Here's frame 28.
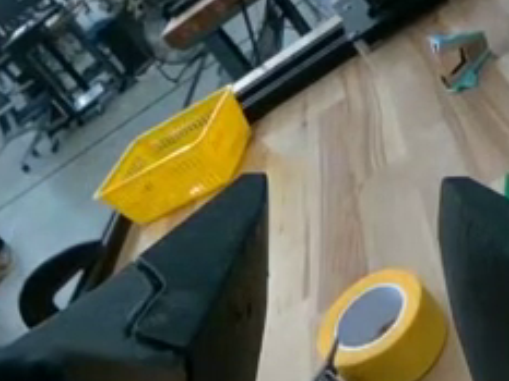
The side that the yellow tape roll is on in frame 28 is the right.
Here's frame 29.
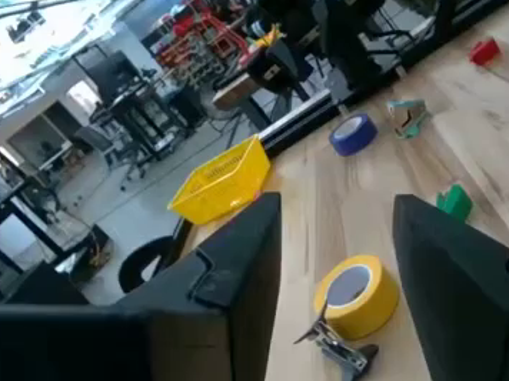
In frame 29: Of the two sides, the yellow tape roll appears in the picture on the right.
